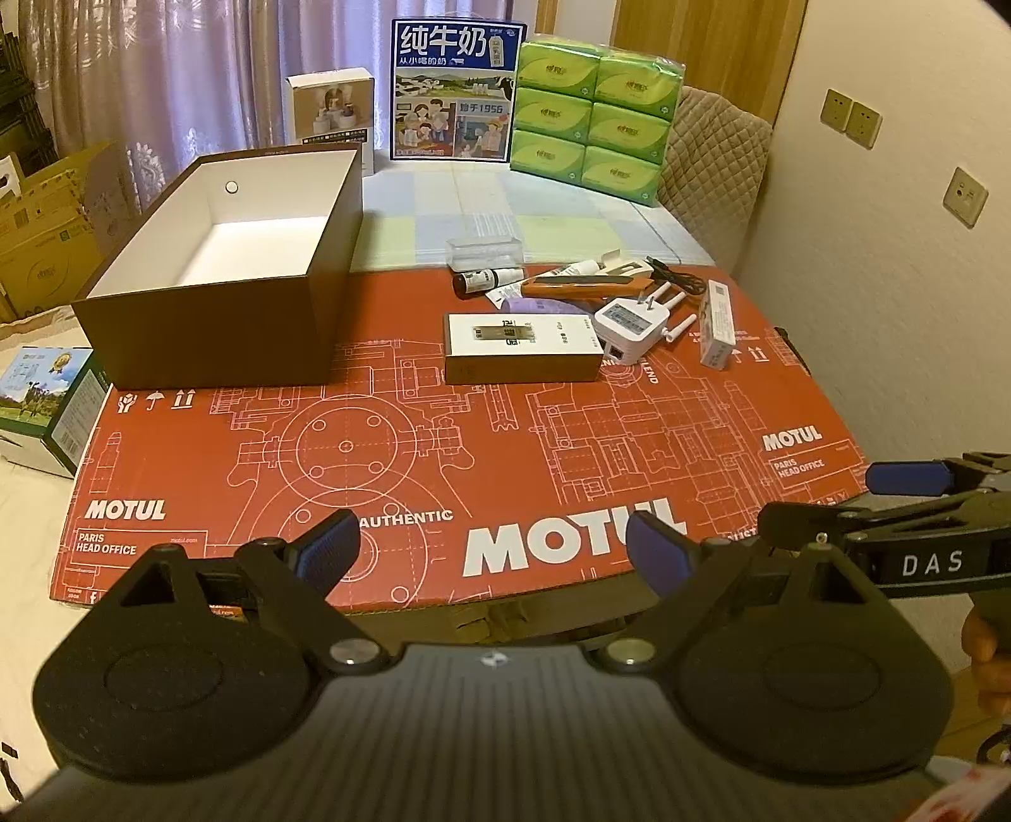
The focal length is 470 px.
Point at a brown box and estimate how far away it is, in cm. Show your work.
Pixel: (490, 349)
Edge pixels: (445, 349), (601, 349)
Size in the image = 601 - 445 = 156 px
Real size ≈ 14.2 cm
Depth = focal length × real size / size in the image = 470 × 14.2 / 156 = 42.8 cm
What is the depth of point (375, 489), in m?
0.345
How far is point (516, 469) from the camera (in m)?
0.370
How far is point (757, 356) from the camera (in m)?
0.500
